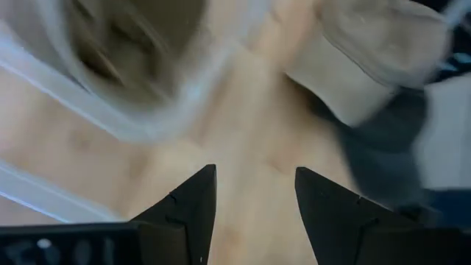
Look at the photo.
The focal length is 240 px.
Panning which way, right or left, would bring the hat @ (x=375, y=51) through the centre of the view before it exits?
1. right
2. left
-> 1.
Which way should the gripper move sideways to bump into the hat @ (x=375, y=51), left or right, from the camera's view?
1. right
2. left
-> 1.
